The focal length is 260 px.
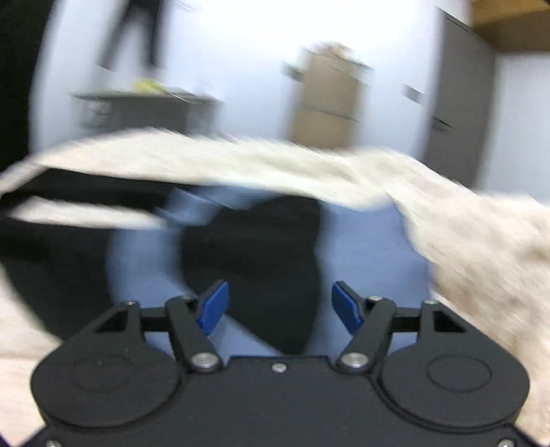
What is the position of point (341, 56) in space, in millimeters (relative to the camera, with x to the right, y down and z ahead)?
(311, -901, 1122)

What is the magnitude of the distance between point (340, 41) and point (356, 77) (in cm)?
51.9

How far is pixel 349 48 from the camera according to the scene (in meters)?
1.41

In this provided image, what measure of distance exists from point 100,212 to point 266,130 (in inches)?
59.70

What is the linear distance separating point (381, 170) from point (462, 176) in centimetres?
173.0

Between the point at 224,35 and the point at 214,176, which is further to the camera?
the point at 224,35

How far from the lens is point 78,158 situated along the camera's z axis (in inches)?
17.95

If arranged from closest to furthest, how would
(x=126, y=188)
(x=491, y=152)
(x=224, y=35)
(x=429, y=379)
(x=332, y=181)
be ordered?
(x=429, y=379), (x=126, y=188), (x=332, y=181), (x=224, y=35), (x=491, y=152)

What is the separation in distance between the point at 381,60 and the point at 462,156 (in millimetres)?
1036

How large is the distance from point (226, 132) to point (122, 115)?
0.83 meters

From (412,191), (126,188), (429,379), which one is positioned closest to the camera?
(429,379)

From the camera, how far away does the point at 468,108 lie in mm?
1550

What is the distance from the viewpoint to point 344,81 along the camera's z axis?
1180mm

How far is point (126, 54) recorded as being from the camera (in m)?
1.29

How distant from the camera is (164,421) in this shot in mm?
36

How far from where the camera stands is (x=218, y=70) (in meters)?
1.43

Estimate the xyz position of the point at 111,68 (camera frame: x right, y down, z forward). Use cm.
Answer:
(-127.1, -116.8, 131.5)

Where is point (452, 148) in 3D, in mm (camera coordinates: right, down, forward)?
(1391, -632, 1690)

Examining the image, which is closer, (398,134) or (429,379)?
(429,379)

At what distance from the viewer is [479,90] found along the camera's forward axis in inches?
58.29

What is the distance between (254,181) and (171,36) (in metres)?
1.61

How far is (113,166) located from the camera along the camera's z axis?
432 millimetres

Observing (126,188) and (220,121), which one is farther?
(220,121)
